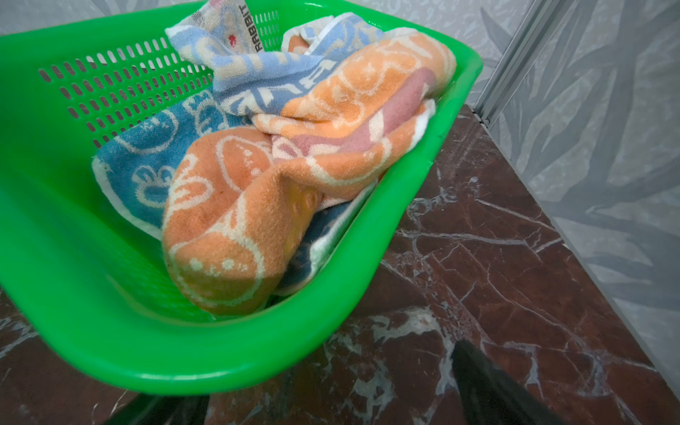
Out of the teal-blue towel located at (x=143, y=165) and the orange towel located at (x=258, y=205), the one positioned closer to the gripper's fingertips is the orange towel.
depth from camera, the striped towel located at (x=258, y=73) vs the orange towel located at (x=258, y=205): farther
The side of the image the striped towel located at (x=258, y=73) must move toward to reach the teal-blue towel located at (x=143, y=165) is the left.
